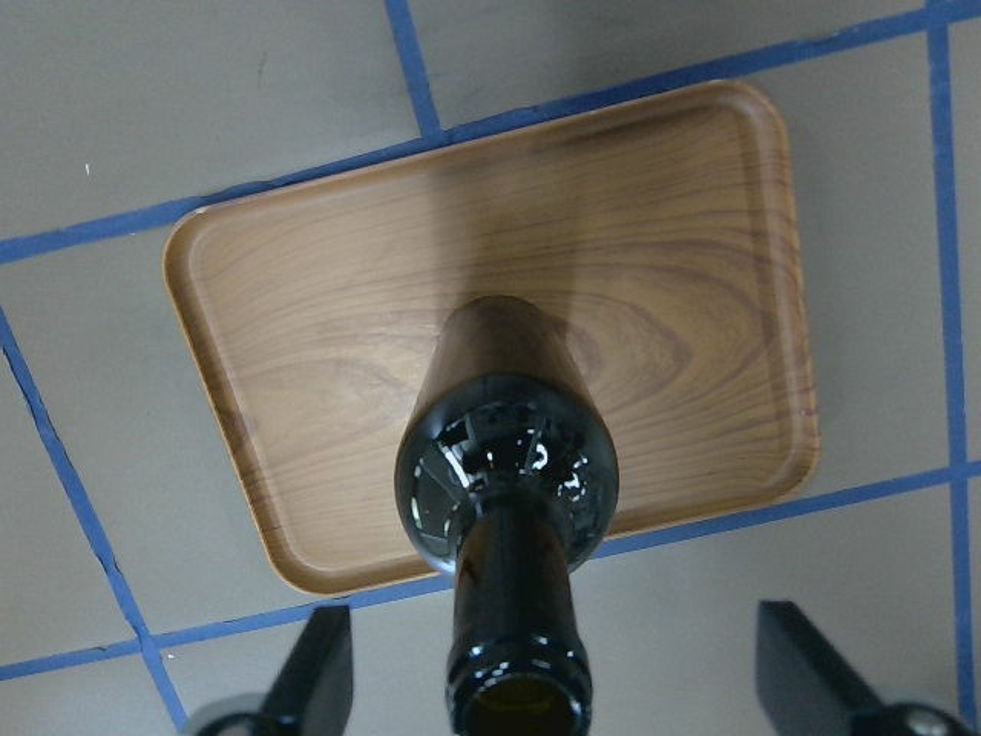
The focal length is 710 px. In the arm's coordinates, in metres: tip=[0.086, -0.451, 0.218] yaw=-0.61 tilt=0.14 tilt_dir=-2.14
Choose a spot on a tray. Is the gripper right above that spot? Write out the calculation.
Tray: pixel (638, 218)
Where the gripper would land: (549, 625)
Error right in the picture: about 0.062 m
Error up in the picture: about 0.080 m
Picture right, in the arm's axes = (cos(yaw), sin(yaw)) = (cos(-0.61), sin(-0.61)) = (0.820, -0.573)
Picture up, in the arm's axes = (-sin(yaw), cos(yaw)) = (0.573, 0.820)
Move = error right * picture right + error up * picture up = 0.062 * (0.820, -0.573) + 0.080 * (0.573, 0.820) = (0.097, 0.030) m
Goal = tip + move = (0.086, -0.451) + (0.097, 0.030) = (0.183, -0.421) m
Distance to move = sqrt(0.097^2 + 0.030^2) = 0.102 m
Lined up (within 0.02 m)? 0.102 >= 0.02, so no
